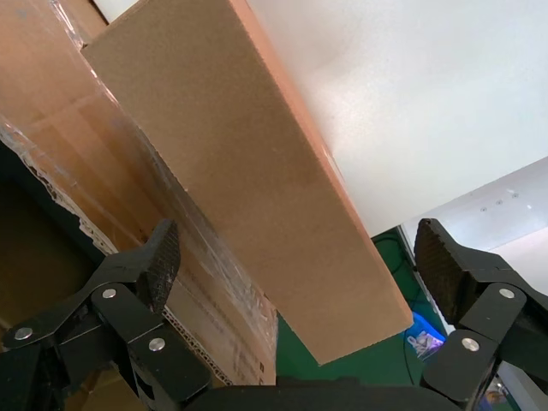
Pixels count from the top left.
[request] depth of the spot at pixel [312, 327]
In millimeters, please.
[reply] Maybe 188 millimeters.
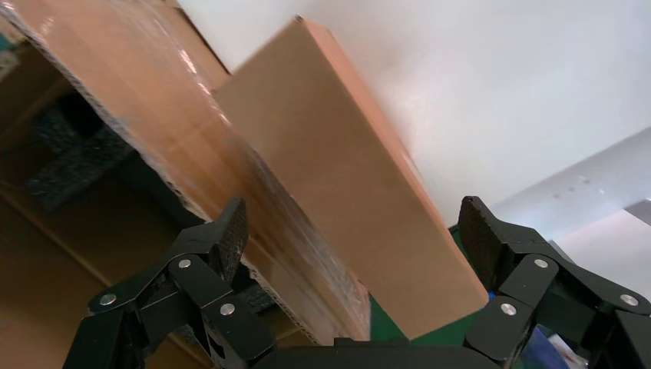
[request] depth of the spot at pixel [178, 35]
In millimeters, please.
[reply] Maybe 289 millimeters.
